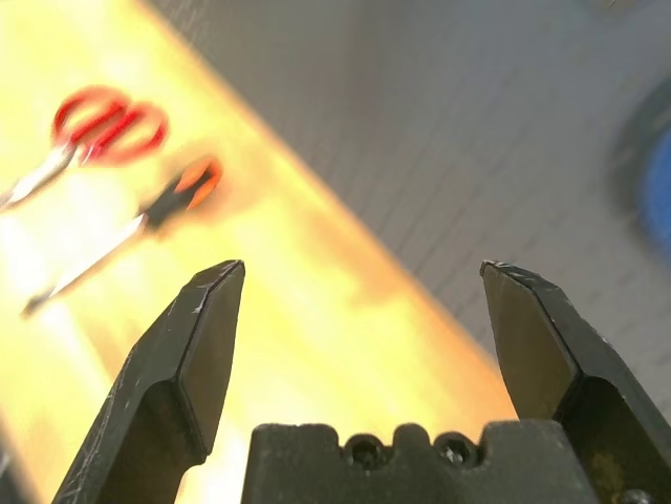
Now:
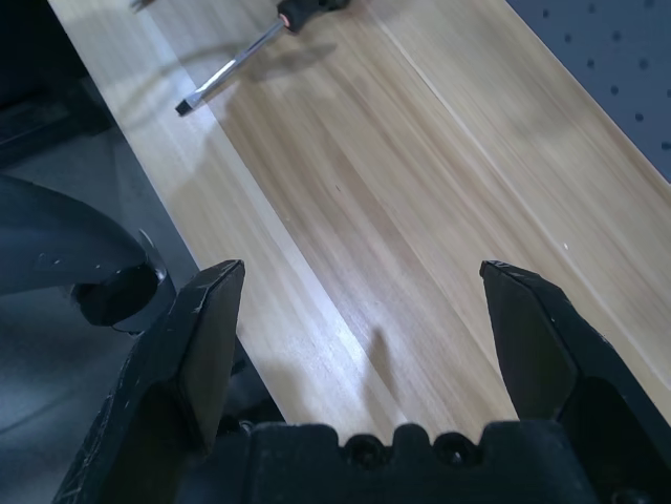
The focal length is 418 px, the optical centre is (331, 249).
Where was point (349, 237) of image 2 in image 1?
hidden
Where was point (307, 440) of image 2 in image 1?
on the gripper
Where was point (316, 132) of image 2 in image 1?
hidden
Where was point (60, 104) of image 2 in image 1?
out of view
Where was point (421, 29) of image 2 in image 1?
[265, 224]
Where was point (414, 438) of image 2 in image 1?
on the gripper
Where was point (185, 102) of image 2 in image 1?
[34, 297]
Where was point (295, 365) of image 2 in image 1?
out of view
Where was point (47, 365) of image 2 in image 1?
out of view
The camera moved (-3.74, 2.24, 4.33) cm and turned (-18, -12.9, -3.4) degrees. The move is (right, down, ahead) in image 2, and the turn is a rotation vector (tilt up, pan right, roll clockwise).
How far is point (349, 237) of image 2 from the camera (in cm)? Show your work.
In image 1: hidden, so can't triangulate
Depth ≈ 24.6 cm
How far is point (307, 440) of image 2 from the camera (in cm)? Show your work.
In image 1: it moves with the camera, so can't triangulate
Depth ≈ 6.1 cm
